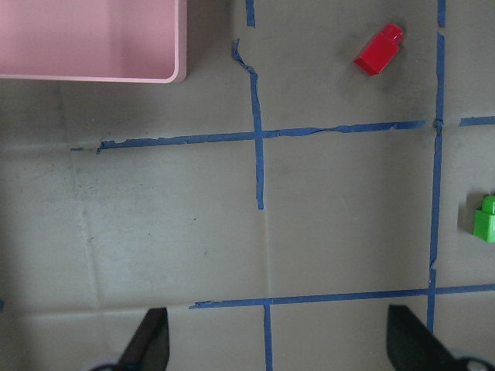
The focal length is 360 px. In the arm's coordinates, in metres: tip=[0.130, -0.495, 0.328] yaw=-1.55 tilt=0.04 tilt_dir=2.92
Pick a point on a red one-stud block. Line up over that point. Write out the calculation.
Red one-stud block: pixel (382, 48)
Going straight down, the gripper lands at: (261, 196)
Gap right in the picture ≈ 0.146 m
Gap up in the picture ≈ 0.184 m
Picture right, in the arm's axes = (cos(yaw), sin(yaw)) = (cos(-1.55), sin(-1.55)) = (0.021, -1.000)
Picture up, in the arm's axes = (-sin(yaw), cos(yaw)) = (1.000, 0.021)
Move = gap right * picture right + gap up * picture up = 0.146 * (0.021, -1.000) + 0.184 * (1.000, 0.021) = (0.187, -0.142) m
Goal = tip + move = (0.130, -0.495) + (0.187, -0.142) = (0.317, -0.637) m
Distance to move = sqrt(0.187^2 + (-0.142)^2) = 0.235 m
Lined up already (within 0.02 m)? 0.235 >= 0.02, so no
